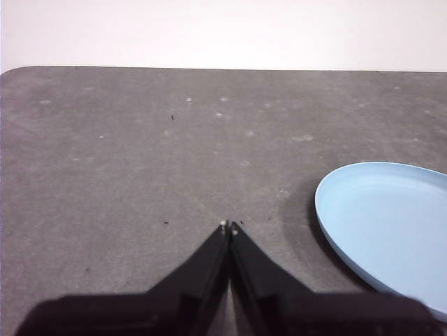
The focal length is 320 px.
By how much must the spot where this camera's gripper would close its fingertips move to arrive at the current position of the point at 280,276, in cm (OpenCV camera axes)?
(1.4, 0.2, -4.6)

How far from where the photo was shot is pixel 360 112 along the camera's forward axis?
571 mm

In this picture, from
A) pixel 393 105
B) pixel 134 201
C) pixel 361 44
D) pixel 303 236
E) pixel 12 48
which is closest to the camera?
pixel 303 236

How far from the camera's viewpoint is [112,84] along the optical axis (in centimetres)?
61.0

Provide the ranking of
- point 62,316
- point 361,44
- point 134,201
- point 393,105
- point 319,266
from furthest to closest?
point 361,44
point 393,105
point 134,201
point 319,266
point 62,316

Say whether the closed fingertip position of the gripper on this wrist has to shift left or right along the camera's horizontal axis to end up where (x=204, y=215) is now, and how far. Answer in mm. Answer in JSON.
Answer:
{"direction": "left", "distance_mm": 24}

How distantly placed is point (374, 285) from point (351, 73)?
0.66m

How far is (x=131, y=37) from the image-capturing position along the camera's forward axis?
68.8 centimetres

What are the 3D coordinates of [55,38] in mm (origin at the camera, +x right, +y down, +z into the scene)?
(-362, -272, 668)

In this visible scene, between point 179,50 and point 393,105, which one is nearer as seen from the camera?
point 393,105

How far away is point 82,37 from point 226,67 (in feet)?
1.04

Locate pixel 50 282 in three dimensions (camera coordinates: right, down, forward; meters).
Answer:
(-0.134, 0.085, 0.238)

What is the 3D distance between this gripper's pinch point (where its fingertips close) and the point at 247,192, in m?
0.22

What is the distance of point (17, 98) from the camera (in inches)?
20.81

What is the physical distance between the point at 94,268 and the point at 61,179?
14.0cm

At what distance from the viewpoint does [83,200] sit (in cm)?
31.9

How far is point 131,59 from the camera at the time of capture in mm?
711

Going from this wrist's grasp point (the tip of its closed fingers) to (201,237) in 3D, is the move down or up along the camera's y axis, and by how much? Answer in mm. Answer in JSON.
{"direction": "down", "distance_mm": 35}

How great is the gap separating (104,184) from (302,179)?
0.22 m

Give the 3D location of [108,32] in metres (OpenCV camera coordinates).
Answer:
(-0.255, -0.289, 0.677)

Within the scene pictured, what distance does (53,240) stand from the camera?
27.3 centimetres

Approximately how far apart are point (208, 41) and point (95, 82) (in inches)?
10.39

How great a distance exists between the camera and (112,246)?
27.1 cm

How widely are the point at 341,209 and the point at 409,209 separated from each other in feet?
0.24

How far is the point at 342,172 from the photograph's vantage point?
351 millimetres

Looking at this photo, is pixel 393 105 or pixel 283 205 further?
pixel 393 105

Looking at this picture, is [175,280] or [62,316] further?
[175,280]
